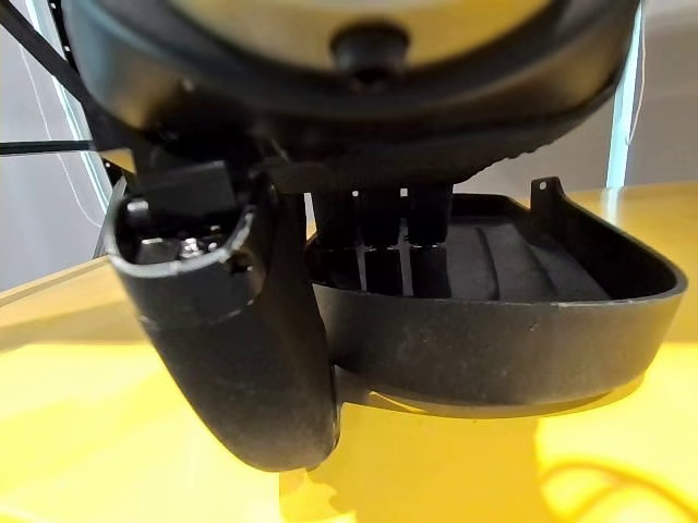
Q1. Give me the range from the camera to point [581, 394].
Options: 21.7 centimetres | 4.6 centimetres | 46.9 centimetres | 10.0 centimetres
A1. 10.0 centimetres

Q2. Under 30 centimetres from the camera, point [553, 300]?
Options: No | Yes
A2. Yes

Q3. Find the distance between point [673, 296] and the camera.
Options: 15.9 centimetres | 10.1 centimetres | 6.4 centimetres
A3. 10.1 centimetres

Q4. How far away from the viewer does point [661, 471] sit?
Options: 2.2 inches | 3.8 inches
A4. 3.8 inches

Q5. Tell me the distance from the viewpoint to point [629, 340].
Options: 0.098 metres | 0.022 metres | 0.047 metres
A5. 0.098 metres

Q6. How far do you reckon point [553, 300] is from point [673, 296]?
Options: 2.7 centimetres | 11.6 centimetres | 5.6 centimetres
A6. 5.6 centimetres

